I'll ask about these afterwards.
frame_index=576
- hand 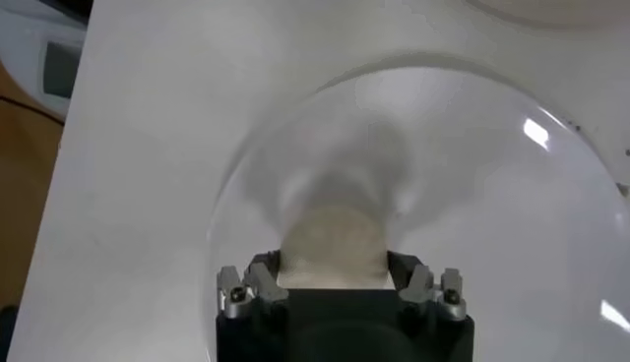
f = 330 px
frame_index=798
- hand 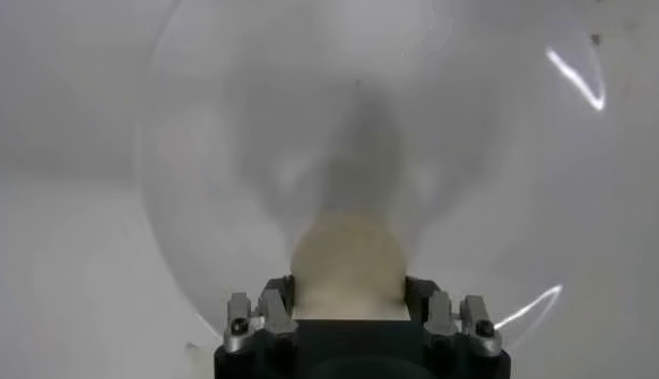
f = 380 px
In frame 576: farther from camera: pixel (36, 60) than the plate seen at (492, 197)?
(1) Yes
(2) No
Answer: (1)
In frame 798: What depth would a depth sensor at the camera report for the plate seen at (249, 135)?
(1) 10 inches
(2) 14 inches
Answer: (1)
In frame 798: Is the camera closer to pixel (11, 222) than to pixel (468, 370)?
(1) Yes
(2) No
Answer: (2)
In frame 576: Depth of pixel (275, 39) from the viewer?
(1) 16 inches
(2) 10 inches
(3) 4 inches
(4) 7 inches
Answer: (2)
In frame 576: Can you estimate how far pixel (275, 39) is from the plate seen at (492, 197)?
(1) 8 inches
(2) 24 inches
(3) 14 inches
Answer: (1)
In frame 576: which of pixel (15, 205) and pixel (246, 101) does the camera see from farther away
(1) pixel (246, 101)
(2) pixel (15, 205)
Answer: (2)
